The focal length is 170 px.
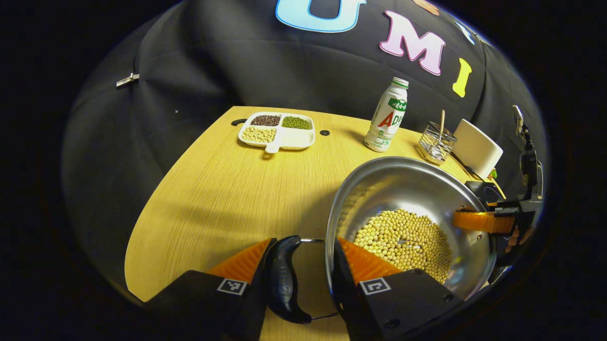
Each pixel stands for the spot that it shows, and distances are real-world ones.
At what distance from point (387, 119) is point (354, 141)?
4.16 inches

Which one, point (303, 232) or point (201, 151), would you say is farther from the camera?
point (201, 151)

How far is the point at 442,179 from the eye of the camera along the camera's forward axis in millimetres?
188

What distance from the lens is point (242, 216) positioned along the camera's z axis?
7.11 inches

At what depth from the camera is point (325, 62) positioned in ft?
1.41

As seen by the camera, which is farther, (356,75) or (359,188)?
(356,75)

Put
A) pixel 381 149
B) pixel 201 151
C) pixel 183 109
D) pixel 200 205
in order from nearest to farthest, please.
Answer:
pixel 200 205 → pixel 201 151 → pixel 381 149 → pixel 183 109

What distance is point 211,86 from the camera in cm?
41.0

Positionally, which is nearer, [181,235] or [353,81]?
[181,235]

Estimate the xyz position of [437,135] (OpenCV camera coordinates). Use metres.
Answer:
(0.383, -0.113, 0.340)

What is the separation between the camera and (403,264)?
0.14m

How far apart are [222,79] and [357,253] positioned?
58.6cm

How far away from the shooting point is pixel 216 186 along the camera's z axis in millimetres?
208

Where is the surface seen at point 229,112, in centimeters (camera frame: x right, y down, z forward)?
(-22.0, -19.7, 42.4)

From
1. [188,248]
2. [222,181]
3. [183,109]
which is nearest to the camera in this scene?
[188,248]

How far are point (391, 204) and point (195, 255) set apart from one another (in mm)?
266

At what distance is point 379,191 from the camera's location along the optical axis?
19.9 centimetres

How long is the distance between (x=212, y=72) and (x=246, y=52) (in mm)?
130

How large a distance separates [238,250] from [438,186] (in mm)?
298

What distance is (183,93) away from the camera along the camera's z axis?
0.38m

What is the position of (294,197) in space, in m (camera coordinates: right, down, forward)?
(-0.013, 0.041, 0.220)

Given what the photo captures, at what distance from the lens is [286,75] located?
44.9cm

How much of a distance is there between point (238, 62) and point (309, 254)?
1.875ft
